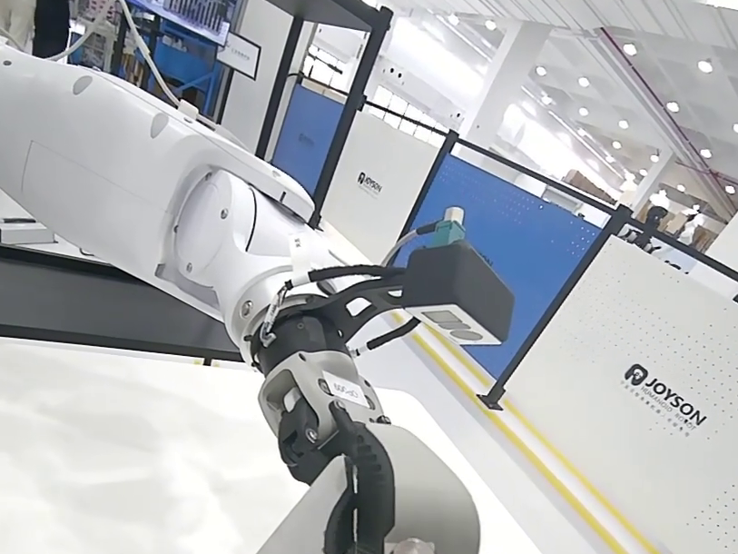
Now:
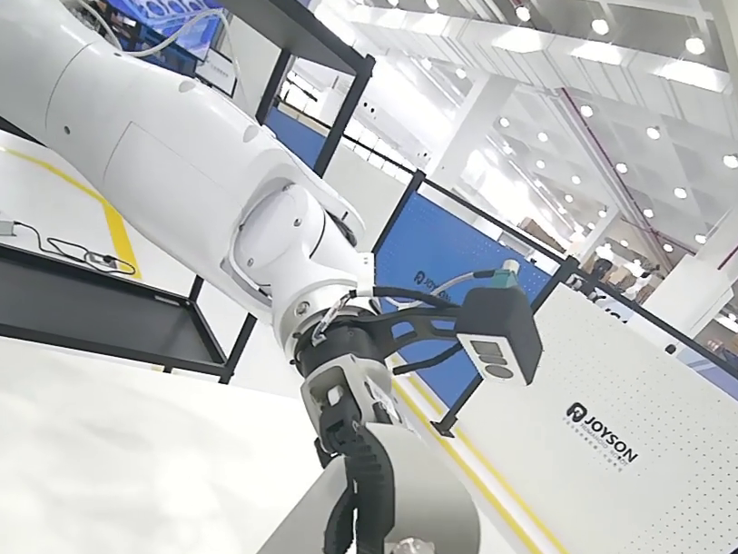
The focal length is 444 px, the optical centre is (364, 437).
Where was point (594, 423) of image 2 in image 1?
[656, 385]
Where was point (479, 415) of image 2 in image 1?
[528, 384]
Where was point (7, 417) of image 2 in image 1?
[39, 416]
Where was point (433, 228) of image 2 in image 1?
[471, 190]
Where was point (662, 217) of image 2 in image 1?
[721, 157]
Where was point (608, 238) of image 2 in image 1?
[663, 184]
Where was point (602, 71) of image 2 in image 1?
[643, 5]
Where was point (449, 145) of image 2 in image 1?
[483, 102]
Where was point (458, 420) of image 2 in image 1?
[506, 392]
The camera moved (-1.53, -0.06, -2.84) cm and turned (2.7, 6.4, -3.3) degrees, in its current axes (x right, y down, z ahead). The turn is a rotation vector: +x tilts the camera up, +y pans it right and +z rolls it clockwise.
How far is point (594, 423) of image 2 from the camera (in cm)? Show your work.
In image 1: (656, 385)
Lens distortion: too large to triangulate
Depth ≈ 147.6 cm
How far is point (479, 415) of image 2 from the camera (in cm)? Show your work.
In image 1: (528, 384)
Lens distortion: small
With the camera's turn undone = (528, 384) rotated by (-2.7, -6.4, 3.3) degrees = (475, 414)
Disparity in x = 475 - 479 = -4 px, too small to triangulate
Depth ≈ 173.3 cm
